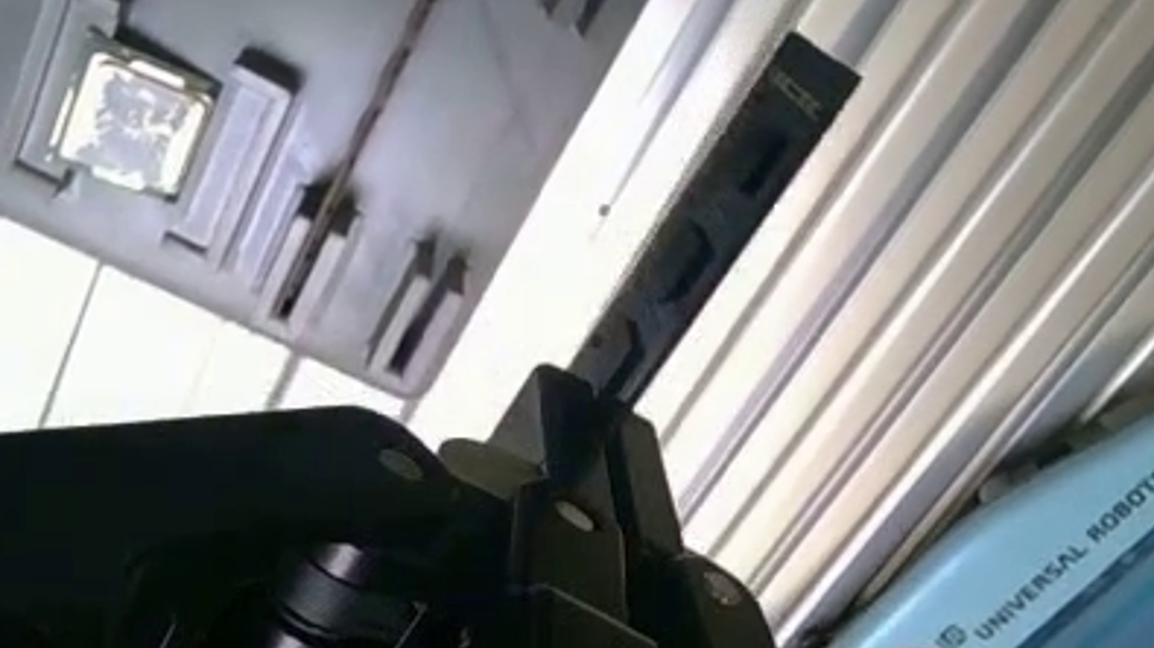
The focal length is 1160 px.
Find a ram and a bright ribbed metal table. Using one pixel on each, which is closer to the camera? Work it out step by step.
Ram: pixel (702, 220), depth ≈ 13.9 cm
Bright ribbed metal table: pixel (1009, 162), depth ≈ 34.1 cm
Comparison: 13.9 < 34.1
Answer: ram
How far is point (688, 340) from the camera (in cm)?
36.6
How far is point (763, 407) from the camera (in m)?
0.378
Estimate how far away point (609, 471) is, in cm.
13.9
